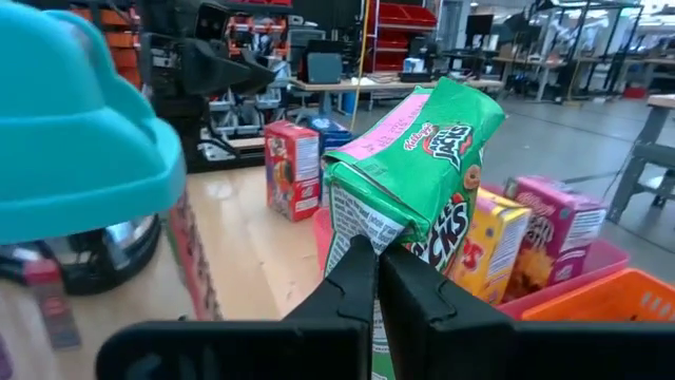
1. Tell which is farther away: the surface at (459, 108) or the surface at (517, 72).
The surface at (517, 72).
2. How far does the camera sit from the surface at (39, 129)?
Around 4 in.
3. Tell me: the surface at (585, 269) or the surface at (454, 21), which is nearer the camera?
The surface at (585, 269).
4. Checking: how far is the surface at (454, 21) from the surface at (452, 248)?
Around 217 in.
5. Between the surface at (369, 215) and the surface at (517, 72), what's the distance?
Around 288 in.
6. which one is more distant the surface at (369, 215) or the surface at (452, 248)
The surface at (452, 248).
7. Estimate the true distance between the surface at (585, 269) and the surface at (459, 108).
Around 12 in.
